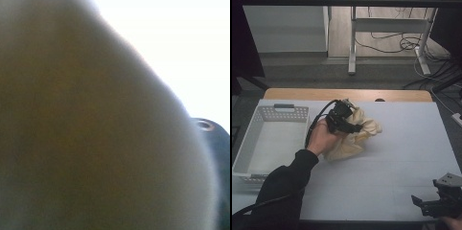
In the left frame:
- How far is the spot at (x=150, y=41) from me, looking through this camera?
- 10.3 inches.
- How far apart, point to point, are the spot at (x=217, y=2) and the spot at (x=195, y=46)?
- 2.9 inches.
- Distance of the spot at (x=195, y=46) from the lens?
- 10.8 inches.
